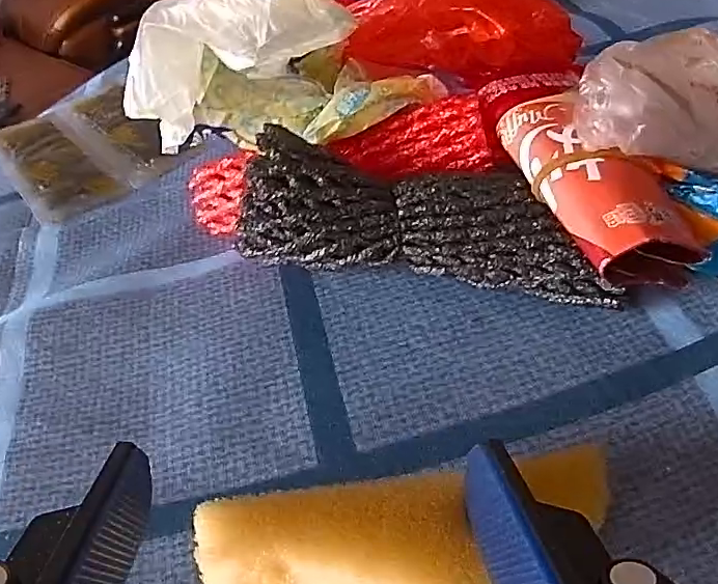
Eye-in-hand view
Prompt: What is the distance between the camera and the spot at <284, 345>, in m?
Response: 0.197 m

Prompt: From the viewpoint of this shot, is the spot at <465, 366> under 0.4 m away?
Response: Yes

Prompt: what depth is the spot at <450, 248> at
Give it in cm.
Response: 18.8 cm

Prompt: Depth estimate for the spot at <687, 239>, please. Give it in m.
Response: 0.161 m

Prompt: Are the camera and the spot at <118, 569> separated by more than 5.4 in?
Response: No

